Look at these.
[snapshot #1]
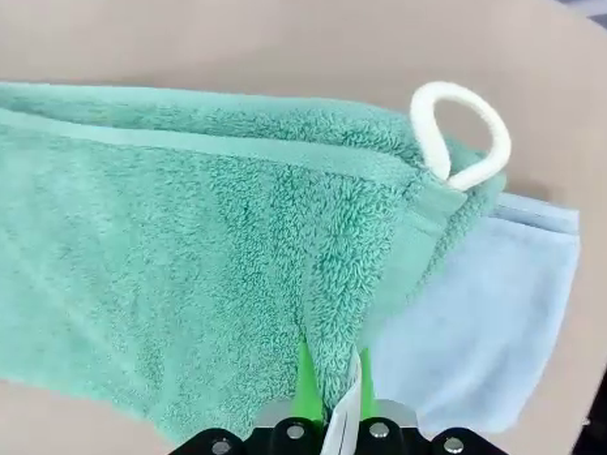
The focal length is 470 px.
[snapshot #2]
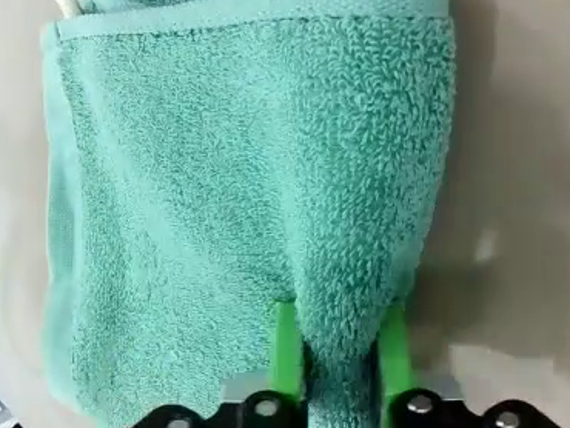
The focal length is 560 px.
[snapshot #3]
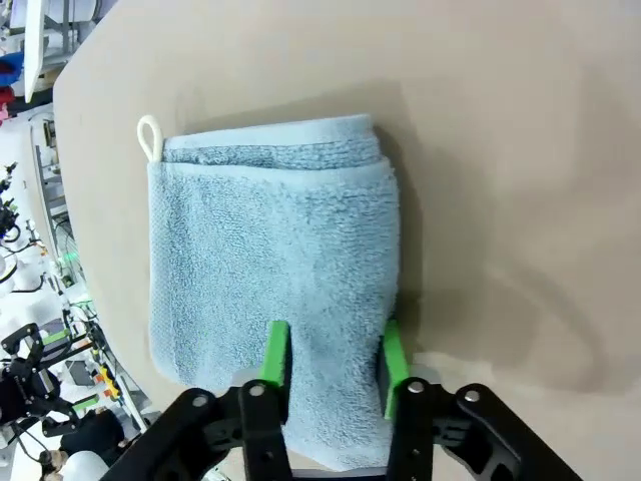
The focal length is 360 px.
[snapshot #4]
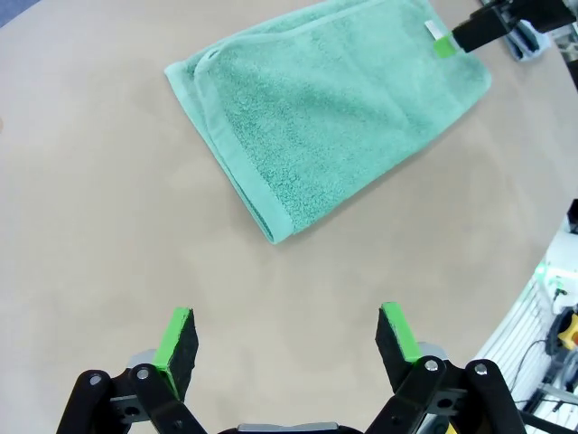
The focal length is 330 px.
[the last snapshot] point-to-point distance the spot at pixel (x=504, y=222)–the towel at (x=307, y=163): 285 mm.
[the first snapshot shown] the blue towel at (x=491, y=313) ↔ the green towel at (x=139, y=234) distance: 228 mm.
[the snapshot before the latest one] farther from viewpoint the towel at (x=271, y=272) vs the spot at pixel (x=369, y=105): The towel at (x=271, y=272).
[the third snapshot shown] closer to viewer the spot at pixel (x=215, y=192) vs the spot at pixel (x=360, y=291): The spot at pixel (x=360, y=291).
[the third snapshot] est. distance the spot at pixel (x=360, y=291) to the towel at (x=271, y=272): 43 mm.
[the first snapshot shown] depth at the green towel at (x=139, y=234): 225 mm.
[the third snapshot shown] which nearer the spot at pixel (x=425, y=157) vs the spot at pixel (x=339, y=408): The spot at pixel (x=425, y=157).
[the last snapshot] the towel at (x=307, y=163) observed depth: 273 mm.
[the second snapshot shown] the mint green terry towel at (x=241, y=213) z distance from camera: 159 mm.
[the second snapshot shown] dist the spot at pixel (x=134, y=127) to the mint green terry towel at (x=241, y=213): 45 mm.
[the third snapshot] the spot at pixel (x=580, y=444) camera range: 105 mm.
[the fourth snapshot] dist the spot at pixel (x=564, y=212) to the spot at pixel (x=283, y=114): 529 mm.
